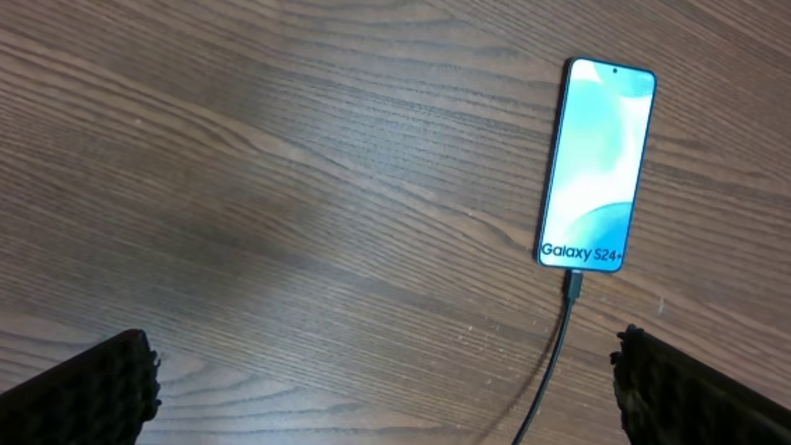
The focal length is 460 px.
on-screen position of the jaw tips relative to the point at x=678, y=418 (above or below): Above
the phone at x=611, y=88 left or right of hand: Right
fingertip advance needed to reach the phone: 10.5 inches
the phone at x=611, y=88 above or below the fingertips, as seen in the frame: Above
